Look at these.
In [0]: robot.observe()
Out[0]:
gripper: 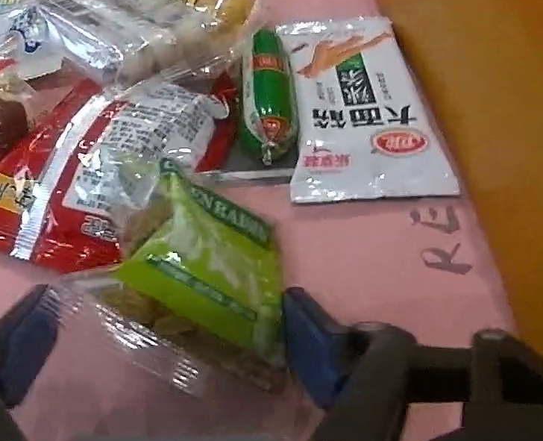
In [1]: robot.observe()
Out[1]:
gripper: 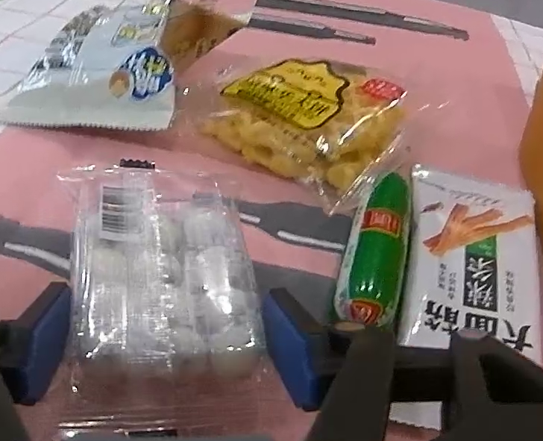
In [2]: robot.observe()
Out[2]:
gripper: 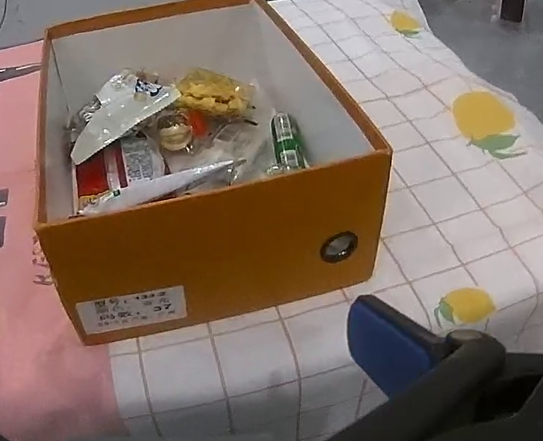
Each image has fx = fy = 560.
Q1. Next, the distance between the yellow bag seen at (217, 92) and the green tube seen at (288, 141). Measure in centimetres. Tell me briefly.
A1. The distance is about 7.7 centimeters.

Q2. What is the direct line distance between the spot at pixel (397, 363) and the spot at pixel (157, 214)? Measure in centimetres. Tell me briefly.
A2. About 20.3 centimeters.

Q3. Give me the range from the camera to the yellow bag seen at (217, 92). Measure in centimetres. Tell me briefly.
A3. Looks like 47.9 centimeters.

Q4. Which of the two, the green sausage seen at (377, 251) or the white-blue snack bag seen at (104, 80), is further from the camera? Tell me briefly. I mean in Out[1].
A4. Probably the white-blue snack bag.

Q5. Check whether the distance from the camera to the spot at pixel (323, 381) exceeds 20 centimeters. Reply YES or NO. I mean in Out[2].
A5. YES

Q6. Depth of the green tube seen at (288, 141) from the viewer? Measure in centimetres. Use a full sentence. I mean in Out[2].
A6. The camera is 46.5 centimeters from the green tube seen at (288, 141).

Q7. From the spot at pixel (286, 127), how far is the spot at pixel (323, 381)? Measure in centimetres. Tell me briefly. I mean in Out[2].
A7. It comes to 22.0 centimeters.

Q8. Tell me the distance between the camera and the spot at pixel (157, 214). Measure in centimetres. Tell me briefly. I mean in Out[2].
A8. Somewhere near 29.1 centimeters.

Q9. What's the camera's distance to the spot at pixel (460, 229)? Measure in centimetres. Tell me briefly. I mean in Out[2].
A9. Close to 42.7 centimeters.

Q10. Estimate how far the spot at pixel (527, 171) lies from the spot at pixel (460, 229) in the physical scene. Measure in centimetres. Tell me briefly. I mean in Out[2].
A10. Just about 10.0 centimeters.

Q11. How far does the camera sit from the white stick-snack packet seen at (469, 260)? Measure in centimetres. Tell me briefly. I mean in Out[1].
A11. Around 20.5 centimeters.

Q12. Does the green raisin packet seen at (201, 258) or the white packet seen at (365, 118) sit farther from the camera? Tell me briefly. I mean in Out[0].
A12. The white packet, by depth.

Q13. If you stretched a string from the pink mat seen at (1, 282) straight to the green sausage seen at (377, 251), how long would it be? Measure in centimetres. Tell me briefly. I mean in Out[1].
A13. Around 13.4 centimeters, point to point.

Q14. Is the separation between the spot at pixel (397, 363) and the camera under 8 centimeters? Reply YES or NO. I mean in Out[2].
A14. NO

